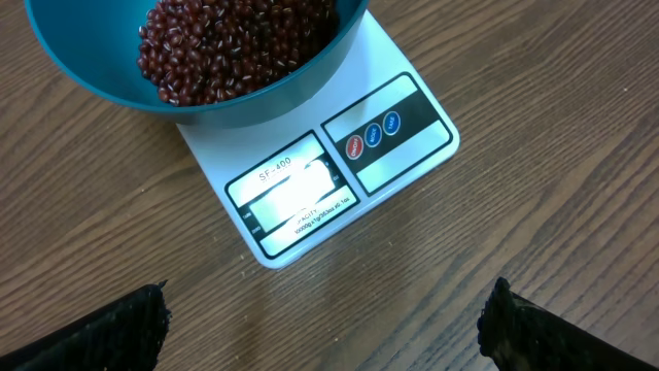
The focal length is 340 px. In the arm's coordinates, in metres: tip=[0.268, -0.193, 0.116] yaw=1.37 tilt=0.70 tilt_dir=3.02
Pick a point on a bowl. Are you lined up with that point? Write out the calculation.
Bowl: at (85, 29)
Spot straight below the gripper: (341, 284)
Offset right in the picture ≈ -0.134 m
Offset up in the picture ≈ 0.131 m
Picture right, in the arm's axes = (cos(yaw), sin(yaw)) = (cos(1.37), sin(1.37)) = (0.199, 0.980)
Picture up, in the arm's axes = (-sin(yaw), cos(yaw)) = (-0.980, 0.199)
Move = offset right × picture right + offset up × picture up = -0.134 × (0.199, 0.980) + 0.131 × (-0.980, 0.199) = (-0.155, -0.105) m
Target = tip + move = (0.268, -0.193) + (-0.155, -0.105) = (0.113, -0.298) m
Distance to move = √((-0.155)² + (-0.105)²) = 0.187 m
Lined up (within 0.02 m)? 0.187 ≥ 0.02, so no
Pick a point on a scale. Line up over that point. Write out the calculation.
Scale: at (303, 170)
Spot straight below the gripper: (341, 284)
Offset right in the picture ≈ -0.024 m
Offset up in the picture ≈ 0.070 m
Picture right, in the arm's axes = (cos(yaw), sin(yaw)) = (cos(1.37), sin(1.37)) = (0.199, 0.980)
Picture up, in the arm's axes = (-sin(yaw), cos(yaw)) = (-0.980, 0.199)
Move = offset right × picture right + offset up × picture up = -0.024 × (0.199, 0.980) + 0.070 × (-0.980, 0.199) = (-0.073, -0.010) m
Target = tip + move = (0.268, -0.193) + (-0.073, -0.010) = (0.195, -0.203) m
Distance to move = √((-0.073)² + (-0.010)²) = 0.074 m
Already lined up (within 0.02 m)? 0.074 ≥ 0.02, so no
